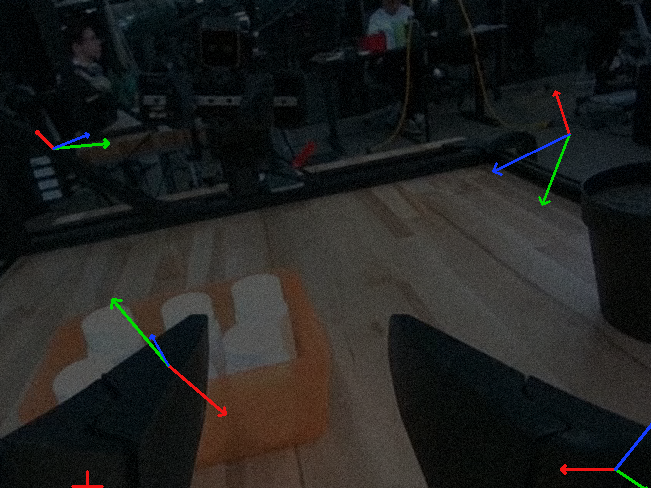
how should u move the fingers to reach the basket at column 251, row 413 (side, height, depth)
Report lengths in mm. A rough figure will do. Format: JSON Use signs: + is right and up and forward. {"right_mm": -17, "up_mm": -127, "forward_mm": 140}
